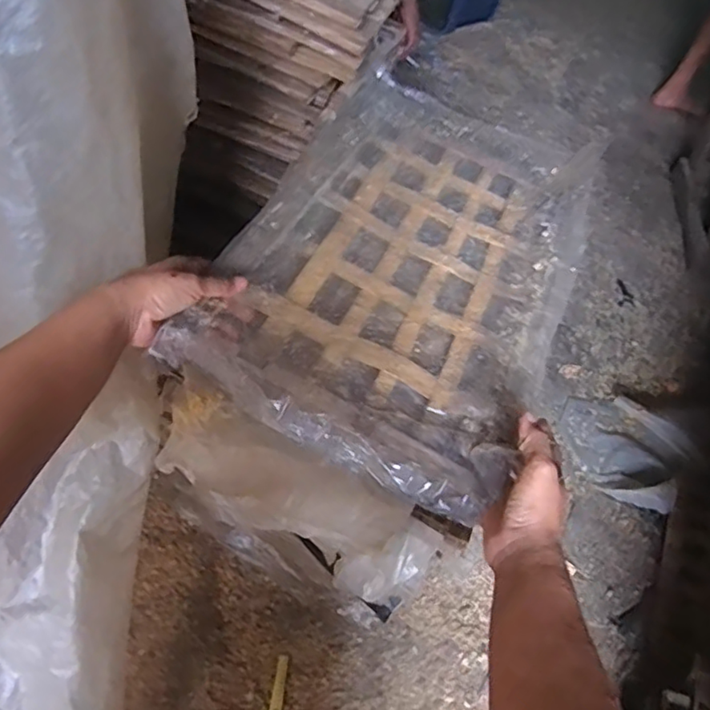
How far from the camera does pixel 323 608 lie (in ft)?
2.929

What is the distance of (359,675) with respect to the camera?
85.2cm

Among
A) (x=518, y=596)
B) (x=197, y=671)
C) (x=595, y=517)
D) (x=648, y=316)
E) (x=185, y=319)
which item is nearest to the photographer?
(x=518, y=596)

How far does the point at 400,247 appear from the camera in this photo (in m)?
0.698

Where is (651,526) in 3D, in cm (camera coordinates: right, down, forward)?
(56.2, 32.5, 111.5)

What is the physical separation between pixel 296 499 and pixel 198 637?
42.3 cm

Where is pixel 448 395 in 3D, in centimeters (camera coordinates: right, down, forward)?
(9.1, 3.9, 57.3)

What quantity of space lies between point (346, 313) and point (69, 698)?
48.3cm

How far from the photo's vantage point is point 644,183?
6.685 feet

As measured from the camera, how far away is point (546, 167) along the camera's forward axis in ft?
2.677

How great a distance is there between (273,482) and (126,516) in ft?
0.626

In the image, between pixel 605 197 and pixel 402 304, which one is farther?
pixel 605 197

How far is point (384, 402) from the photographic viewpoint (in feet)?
1.766

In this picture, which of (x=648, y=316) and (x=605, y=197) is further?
(x=605, y=197)

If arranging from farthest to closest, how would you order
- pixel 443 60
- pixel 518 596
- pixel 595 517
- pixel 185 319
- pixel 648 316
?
pixel 443 60
pixel 648 316
pixel 595 517
pixel 185 319
pixel 518 596

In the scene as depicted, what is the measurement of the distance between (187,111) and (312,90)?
0.308m

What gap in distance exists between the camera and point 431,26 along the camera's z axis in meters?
2.496

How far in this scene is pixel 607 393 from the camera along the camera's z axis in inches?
52.56

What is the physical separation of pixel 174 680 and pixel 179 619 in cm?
8.0

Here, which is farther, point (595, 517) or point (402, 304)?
point (595, 517)

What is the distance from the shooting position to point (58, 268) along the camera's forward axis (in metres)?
0.444

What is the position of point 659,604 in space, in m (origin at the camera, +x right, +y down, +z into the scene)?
(0.520, 0.425, 1.002)

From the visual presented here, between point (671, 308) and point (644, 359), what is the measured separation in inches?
9.39
